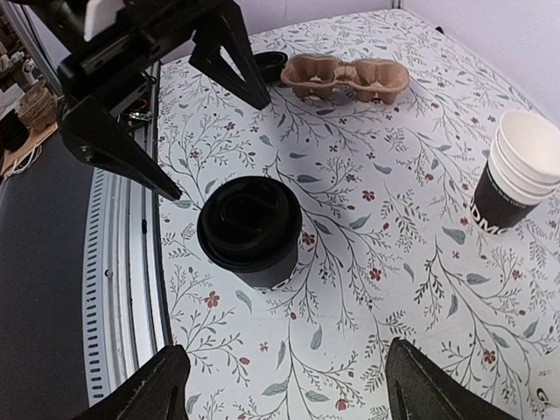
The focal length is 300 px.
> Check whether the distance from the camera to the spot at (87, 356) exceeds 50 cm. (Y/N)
N
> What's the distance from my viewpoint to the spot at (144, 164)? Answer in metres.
Approximately 0.147 m.
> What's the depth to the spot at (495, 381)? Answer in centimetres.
It's 21.9 cm away.
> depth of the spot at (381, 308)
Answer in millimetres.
I'd estimate 289 mm.
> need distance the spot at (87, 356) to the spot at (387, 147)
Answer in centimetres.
Approximately 50.2 cm.
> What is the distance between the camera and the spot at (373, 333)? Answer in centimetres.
The depth is 27.7 cm.
